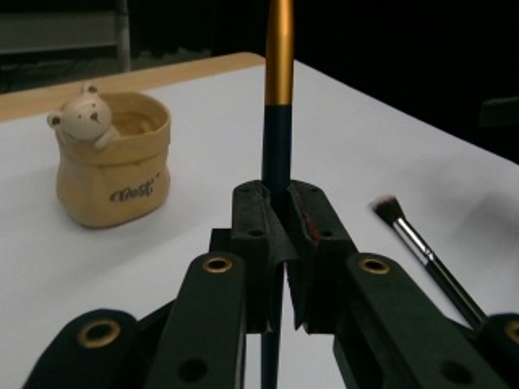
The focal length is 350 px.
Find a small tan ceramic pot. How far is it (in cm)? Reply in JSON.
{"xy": [114, 177], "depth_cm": 23.7}
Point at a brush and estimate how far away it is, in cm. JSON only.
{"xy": [386, 206], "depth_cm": 32.4}
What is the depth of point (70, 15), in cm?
151.4
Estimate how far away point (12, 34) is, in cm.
140.9
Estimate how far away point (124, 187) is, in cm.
24.5
